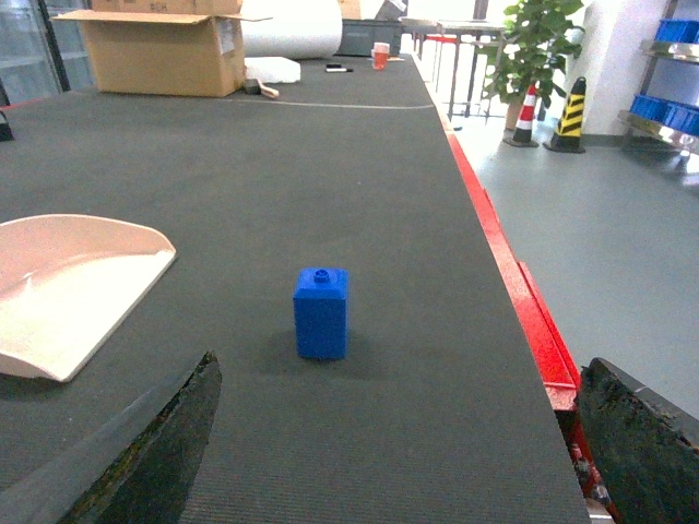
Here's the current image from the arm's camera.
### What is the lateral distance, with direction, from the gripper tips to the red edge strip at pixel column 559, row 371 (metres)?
right: 0.175 metres

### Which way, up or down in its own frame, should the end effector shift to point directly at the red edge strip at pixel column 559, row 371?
down

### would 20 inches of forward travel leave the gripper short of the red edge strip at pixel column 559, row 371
no

